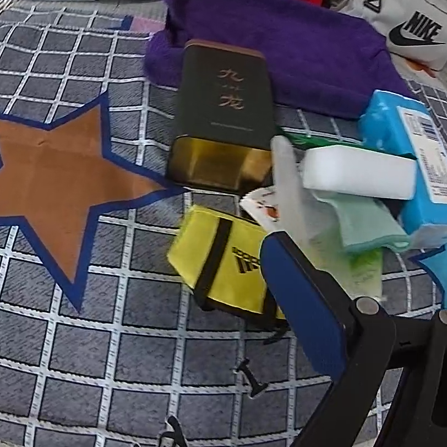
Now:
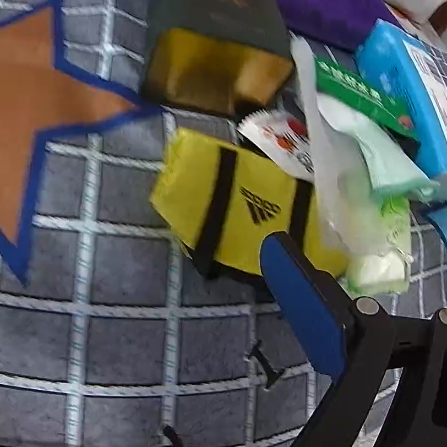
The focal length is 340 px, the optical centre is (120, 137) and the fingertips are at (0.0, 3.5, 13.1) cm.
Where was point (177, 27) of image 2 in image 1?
[184, 136]
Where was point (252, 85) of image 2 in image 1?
[253, 166]
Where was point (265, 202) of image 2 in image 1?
[251, 257]
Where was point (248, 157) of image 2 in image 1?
[241, 225]
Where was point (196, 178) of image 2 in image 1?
[199, 240]
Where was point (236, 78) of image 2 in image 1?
[242, 162]
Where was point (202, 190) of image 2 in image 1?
[202, 249]
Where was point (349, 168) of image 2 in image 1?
[321, 232]
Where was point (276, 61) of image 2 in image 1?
[265, 152]
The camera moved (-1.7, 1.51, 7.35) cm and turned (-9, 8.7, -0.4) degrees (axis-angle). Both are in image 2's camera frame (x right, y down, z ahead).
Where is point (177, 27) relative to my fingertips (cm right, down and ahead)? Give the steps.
In image 1: (184, 136)
Lens distortion: small
Without the rotation = (184, 136) rotated by (9, -8.7, 0.4) degrees = (132, 83)
Parallax in y = 83 - 27 = 56 px
Pixels from centre = 83 - 137 = -54 px
Depth = (focal length · move down - pixels from centre · move ahead) / parallax = (340 · 1.51 - (-54) · 7.35) / 56 = (513.4 - (-396.9)) / 56 = 910.3 / 56 = 16.3 cm
Right of the camera ≈ 2.8 cm
Down from the camera ≈ -5.5 cm
Offset = (right, down, depth) - fingertips = (2.8, -5.5, 16.3) - (0.0, 3.5, 13.1) = (2.8, -9.0, 3.2) cm
Would the fingertips close on that exact spot? no
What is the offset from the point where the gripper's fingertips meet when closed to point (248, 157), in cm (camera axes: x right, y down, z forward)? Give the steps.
In image 1: (241, 225)
Lens distortion: large, but it mostly cancels out here
Without the rotation = (241, 225) rotated by (9, -8.7, 0.4) degrees = (183, 168)
Parallax in x = 183 - 248 = -65 px
Pixels from centre = 183 - 120 = 63 px
Depth = (focal length · move right - pixels from centre · move ahead) / parallax = (340 · (-1.7) - 63 · 7.35) / (-65) = (-578 - 463.05) / (-65) = -1041.05 / (-65) = 16.0 cm
Right of the camera ≈ 6.3 cm
Down from the camera ≈ 1.0 cm
Offset = (right, down, depth) - fingertips = (6.3, 1.0, 16.0) - (0.0, 3.5, 13.1) = (6.3, -2.5, 2.9) cm
Would the fingertips close on that exact spot? no
